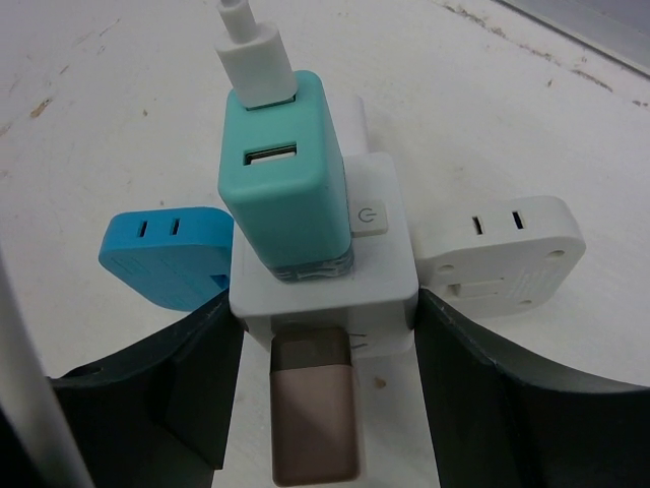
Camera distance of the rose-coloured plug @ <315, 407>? around 116 mm
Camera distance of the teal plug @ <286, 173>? around 88 mm
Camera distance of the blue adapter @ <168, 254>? around 144 mm
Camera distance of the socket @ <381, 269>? around 122 mm
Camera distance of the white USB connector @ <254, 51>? around 86 mm
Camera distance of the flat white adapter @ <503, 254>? around 132 mm
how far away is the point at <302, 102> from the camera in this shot around 98 mm
